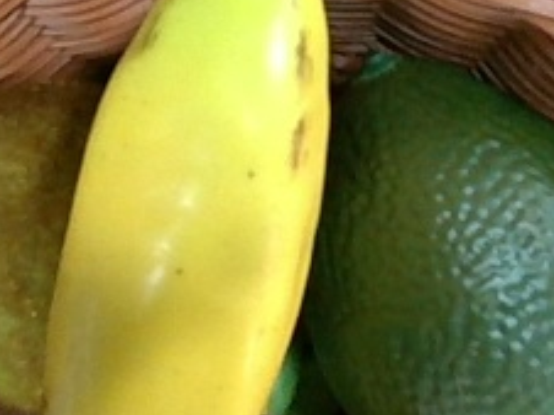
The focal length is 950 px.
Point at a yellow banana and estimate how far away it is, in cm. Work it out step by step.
Location: (199, 180)
Edges: (55, 297), (289, 335)
Size in the image = √((289 - 55)² + (335 - 297)²) = 237 px
Real size ≈ 3.7 cm
Distance = focal length · real size / size in the image = 950 · 3.7 / 237 = 14.8 cm
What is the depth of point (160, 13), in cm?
14.7
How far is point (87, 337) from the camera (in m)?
0.147
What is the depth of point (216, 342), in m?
0.143
